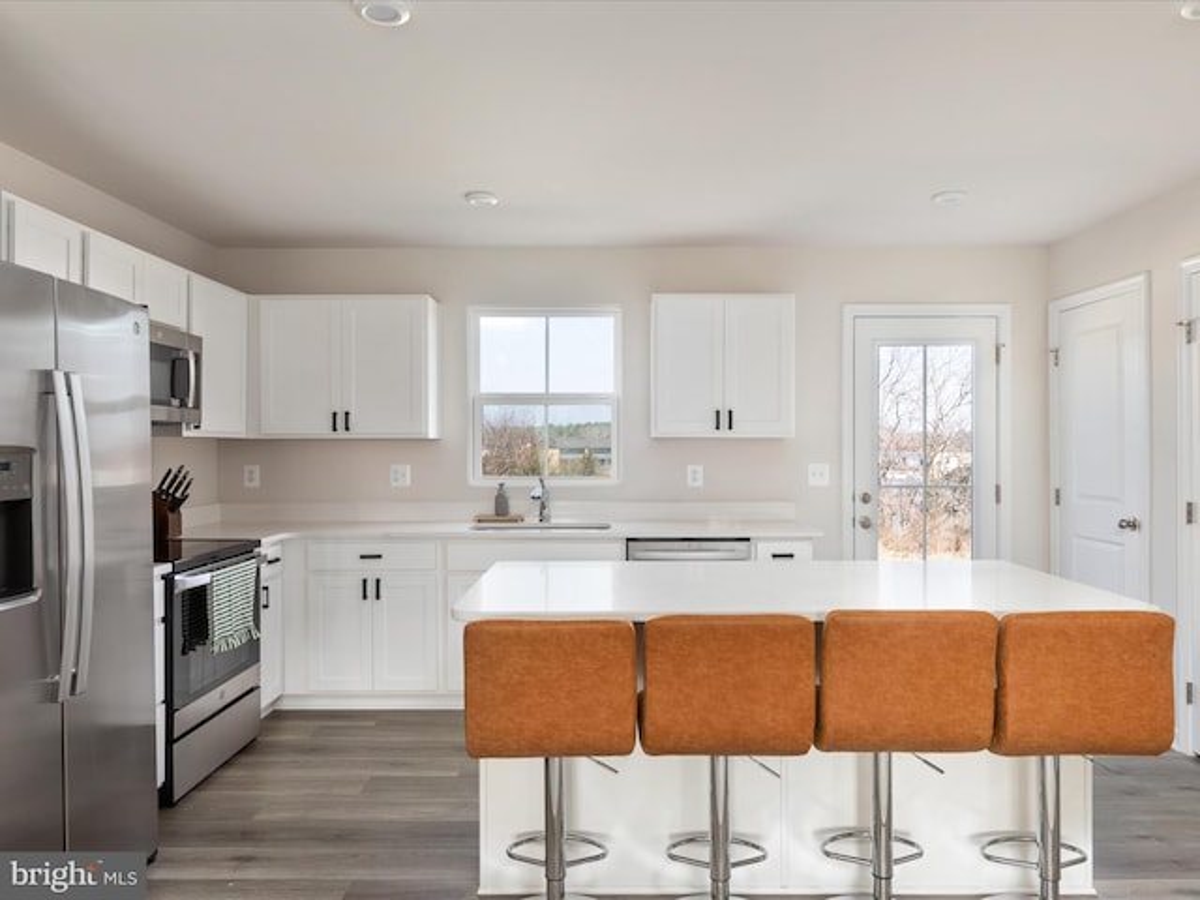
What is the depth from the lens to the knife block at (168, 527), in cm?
319.3
